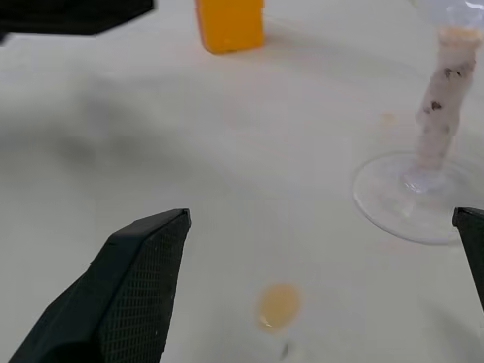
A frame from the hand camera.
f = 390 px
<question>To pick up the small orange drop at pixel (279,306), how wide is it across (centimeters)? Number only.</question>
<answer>1.6</answer>
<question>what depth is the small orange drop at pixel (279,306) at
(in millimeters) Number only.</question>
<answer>159</answer>
